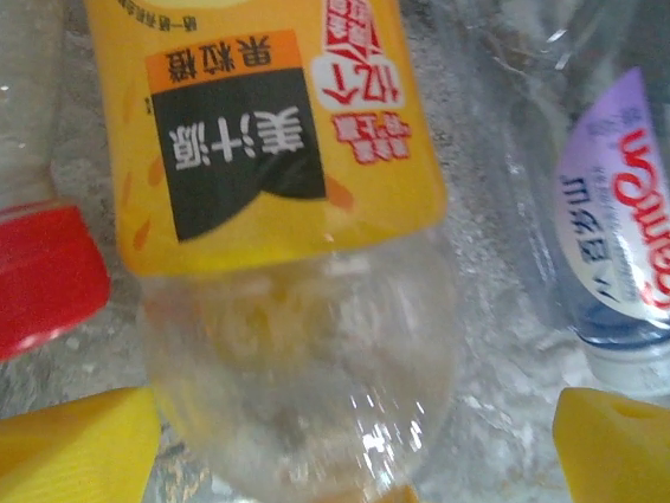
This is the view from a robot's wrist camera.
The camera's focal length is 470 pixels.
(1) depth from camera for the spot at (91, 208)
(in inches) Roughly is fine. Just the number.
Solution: 4
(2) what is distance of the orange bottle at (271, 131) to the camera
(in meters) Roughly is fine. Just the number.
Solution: 0.06
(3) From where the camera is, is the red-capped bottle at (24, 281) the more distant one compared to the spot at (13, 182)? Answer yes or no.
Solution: No.
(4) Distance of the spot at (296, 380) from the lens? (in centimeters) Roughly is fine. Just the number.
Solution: 7
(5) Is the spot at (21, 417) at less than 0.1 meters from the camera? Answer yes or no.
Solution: Yes.
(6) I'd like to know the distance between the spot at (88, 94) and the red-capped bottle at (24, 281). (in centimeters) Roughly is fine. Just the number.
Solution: 6
